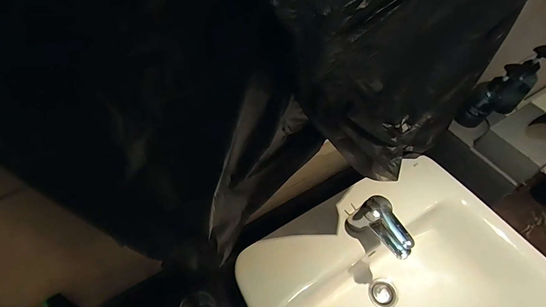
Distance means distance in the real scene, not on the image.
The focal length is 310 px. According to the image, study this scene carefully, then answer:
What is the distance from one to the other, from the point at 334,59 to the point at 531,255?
64.0 centimetres

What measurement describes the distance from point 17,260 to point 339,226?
52.9 centimetres

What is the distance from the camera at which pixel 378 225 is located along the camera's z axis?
1.860 feet

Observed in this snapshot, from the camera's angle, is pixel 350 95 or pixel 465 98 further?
pixel 465 98

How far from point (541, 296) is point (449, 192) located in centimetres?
24.8

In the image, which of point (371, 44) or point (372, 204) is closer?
point (371, 44)

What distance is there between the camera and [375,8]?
0.268 m

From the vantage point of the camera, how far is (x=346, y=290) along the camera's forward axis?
26.50 inches

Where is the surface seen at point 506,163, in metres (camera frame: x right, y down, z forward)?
(0.501, 0.022, 0.656)

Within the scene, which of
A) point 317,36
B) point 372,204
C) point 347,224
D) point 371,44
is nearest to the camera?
point 317,36

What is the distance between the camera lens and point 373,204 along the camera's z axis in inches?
21.55

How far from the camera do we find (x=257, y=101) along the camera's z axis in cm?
34.0

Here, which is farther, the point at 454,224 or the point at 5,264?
the point at 454,224

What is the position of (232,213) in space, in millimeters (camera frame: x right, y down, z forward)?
(-62, 91, 464)

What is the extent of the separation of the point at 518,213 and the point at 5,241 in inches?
41.17

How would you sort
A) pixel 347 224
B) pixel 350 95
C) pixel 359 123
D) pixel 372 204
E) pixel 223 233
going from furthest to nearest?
pixel 347 224
pixel 372 204
pixel 223 233
pixel 359 123
pixel 350 95

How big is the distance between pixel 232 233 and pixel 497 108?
71.1cm

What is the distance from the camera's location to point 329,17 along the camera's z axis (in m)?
0.243

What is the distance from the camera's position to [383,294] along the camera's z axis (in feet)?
2.274

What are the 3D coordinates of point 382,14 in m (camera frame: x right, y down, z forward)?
(0.099, -0.125, 0.277)

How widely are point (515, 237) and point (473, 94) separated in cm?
31.5

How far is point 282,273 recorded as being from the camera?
589 mm

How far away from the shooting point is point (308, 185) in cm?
67.5
